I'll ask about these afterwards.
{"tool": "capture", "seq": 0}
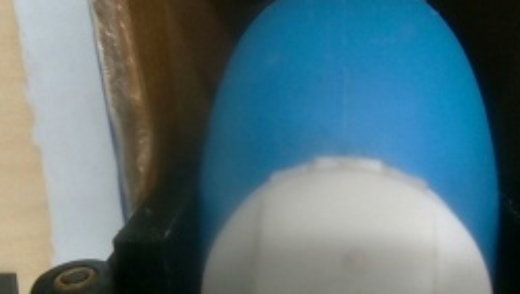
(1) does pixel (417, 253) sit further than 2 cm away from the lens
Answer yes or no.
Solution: Yes.
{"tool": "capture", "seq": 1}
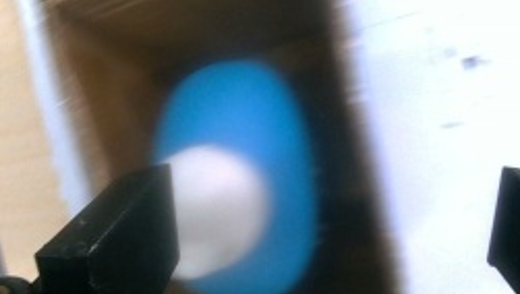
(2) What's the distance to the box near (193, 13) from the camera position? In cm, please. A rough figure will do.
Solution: 19
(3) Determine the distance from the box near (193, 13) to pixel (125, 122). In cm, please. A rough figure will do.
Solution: 5
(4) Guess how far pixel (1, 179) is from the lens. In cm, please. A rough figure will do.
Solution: 38
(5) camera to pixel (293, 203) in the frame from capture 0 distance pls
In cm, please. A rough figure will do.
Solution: 6
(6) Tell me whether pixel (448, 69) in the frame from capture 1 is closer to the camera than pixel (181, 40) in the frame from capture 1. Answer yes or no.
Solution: No.
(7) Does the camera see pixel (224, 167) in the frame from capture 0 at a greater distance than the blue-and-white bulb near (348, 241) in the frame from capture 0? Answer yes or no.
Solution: Yes.
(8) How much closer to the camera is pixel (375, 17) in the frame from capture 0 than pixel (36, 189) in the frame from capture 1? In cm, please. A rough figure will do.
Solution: 29
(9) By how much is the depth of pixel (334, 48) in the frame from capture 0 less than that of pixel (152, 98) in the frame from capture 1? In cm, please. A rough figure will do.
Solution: 14
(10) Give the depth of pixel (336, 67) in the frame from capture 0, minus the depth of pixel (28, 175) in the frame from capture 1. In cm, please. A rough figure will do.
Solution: -29
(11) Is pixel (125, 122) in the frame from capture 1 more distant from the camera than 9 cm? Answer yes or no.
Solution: Yes.
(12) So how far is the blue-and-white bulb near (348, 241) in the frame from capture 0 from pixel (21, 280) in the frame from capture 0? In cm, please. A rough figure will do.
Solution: 30
